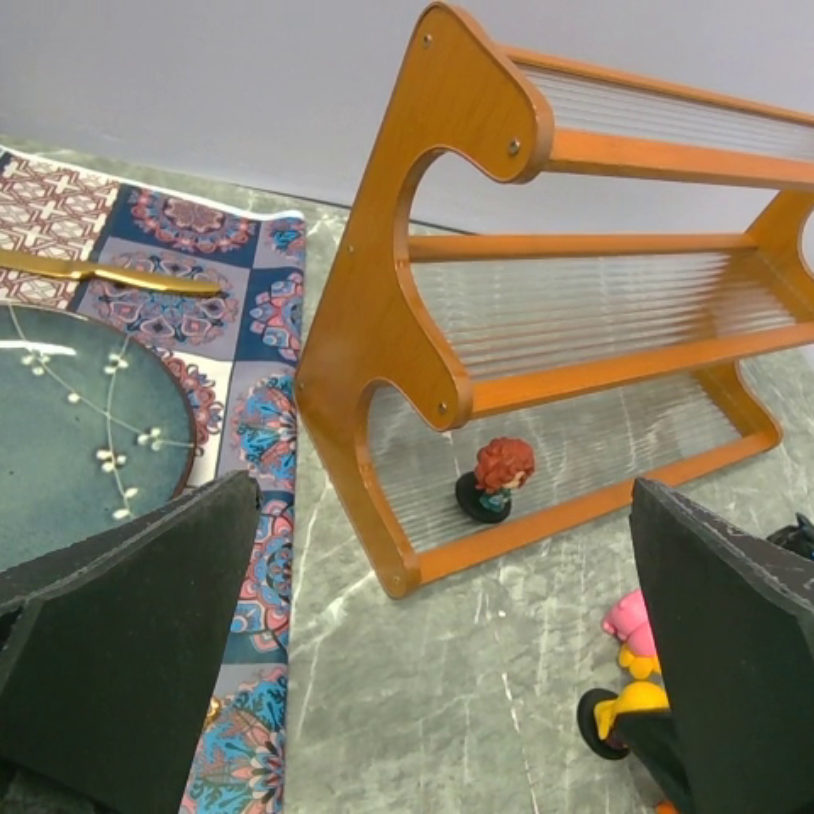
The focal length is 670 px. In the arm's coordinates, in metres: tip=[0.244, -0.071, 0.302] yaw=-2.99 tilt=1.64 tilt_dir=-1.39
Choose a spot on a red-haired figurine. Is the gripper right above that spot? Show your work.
Red-haired figurine: at (497, 475)
Going straight down, the gripper lands at: (234, 795)
Gap right in the image ~ 0.124 m
Gap up in the image ~ 0.205 m
Image right, in the arm's axes = (cos(yaw), sin(yaw)) = (cos(-2.99), sin(-2.99)) = (-0.989, -0.151)
Image up, in the arm's axes = (-sin(yaw), cos(yaw)) = (0.151, -0.989)
Move = gap right * image right + gap up * image up = 0.124 * (-0.989, -0.151) + 0.205 * (0.151, -0.989) = (-0.092, -0.221) m
New position = tip + move = (0.244, -0.071) + (-0.092, -0.221) = (0.152, -0.292) m
Distance to move = sqrt((-0.092)**2 + (-0.221)**2) = 0.239 m
Lined up (within 0.02 m)? 0.239 >= 0.02, so no
